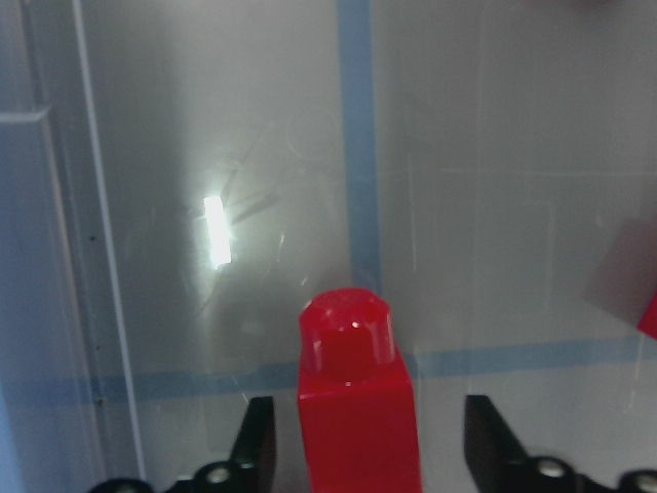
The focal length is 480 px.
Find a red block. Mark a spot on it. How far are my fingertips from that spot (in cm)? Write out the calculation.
Where the fingertips would meet: pixel (368, 419), depth ≈ 16.0 cm
Red block: pixel (356, 408), depth ≈ 12.6 cm
Forward = object depth - fingertip depth = 12.6 - 16.0 = -3.4 cm
Right of the fingertips ≈ -0.6 cm
Down from the fingertips ≈ -1.5 cm
Straight-line distance = √(forward² + right² + down²) = √((-3.4)² + (-0.6)² + (-1.5)²) = 3.8 cm
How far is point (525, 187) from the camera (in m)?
0.154
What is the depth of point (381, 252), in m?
0.156
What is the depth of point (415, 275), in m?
0.159
